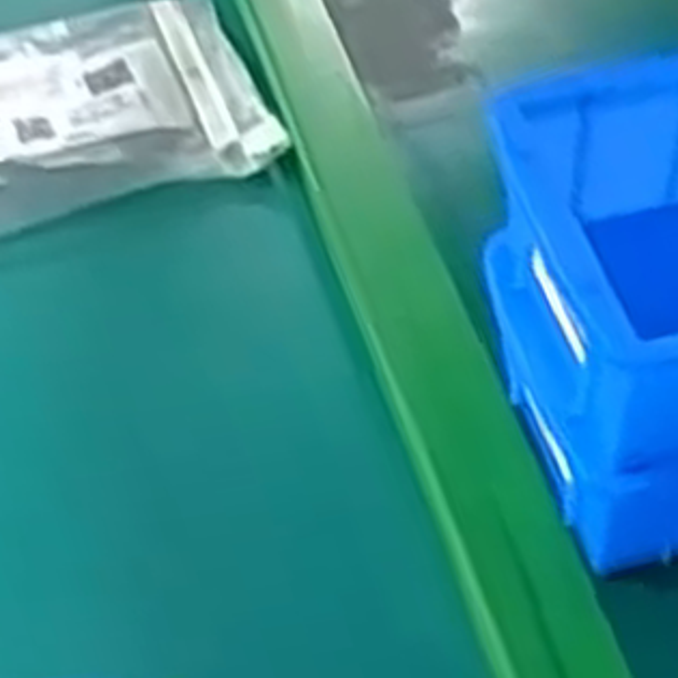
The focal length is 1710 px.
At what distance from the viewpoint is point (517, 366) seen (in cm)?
48.4

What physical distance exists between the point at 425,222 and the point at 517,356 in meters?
0.176

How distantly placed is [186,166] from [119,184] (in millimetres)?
23

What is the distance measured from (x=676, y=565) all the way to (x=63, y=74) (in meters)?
0.272

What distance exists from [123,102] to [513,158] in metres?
0.202

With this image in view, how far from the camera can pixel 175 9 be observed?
0.630m

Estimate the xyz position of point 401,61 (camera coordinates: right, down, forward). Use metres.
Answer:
(0.022, -0.097, 0.617)

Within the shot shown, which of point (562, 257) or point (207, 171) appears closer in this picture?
point (562, 257)

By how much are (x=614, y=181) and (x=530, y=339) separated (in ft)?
0.164

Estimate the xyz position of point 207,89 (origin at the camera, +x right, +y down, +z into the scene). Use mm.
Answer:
(-45, -85, 606)

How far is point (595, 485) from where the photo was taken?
0.442 m

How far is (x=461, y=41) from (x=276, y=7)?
0.248 ft

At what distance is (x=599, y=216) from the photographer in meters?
0.488

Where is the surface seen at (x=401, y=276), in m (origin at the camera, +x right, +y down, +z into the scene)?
(0.025, -0.024, 0.673)

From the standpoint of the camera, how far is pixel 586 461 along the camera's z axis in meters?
0.444

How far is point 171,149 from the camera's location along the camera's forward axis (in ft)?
1.908

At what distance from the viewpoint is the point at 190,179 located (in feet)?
1.907

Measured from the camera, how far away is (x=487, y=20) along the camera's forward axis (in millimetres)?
639

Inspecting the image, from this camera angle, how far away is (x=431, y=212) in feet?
2.104
